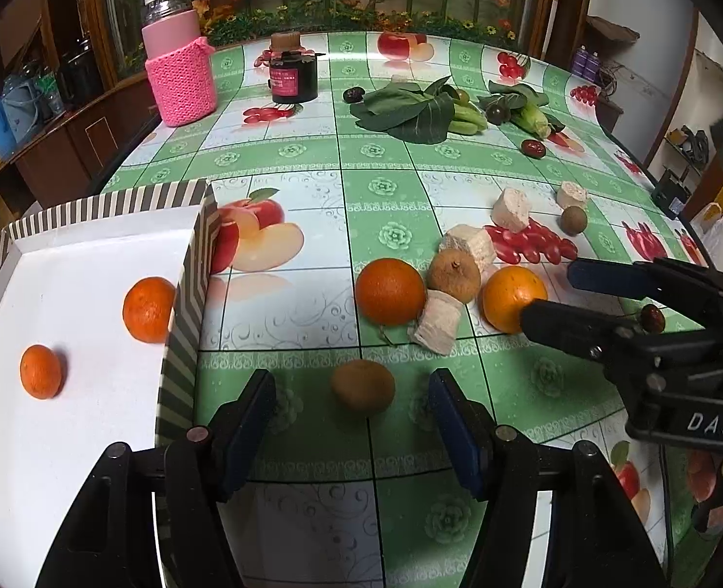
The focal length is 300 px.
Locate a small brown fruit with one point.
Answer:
(362, 386)

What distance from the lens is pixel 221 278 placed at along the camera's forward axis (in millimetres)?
154

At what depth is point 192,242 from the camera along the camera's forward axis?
0.395ft

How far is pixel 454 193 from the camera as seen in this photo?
0.205 metres

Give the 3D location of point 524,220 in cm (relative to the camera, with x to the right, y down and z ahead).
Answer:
(10.9, -4.9, 17.5)

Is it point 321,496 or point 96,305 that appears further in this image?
point 96,305

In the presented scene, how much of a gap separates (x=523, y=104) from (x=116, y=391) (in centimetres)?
45.7

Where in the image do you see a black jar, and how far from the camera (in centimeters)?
(293, 76), 26.5 centimeters

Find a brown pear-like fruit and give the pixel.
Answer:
[453,274]

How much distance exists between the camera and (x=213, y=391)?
0.120m

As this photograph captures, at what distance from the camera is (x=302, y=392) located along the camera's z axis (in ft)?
0.404

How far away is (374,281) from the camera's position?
0.412 ft

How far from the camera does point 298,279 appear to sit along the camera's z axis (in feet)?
0.513

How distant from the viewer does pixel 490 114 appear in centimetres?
29.3

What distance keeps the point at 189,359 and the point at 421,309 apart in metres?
0.103

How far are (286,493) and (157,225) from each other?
0.172 metres

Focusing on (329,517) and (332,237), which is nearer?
(329,517)

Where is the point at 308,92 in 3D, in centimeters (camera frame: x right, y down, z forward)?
(-6.0, -23.6, 29.1)

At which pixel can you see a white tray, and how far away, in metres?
(185, 288), 0.113 metres

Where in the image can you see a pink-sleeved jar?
(180,74)

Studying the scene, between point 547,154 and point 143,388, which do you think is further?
point 547,154
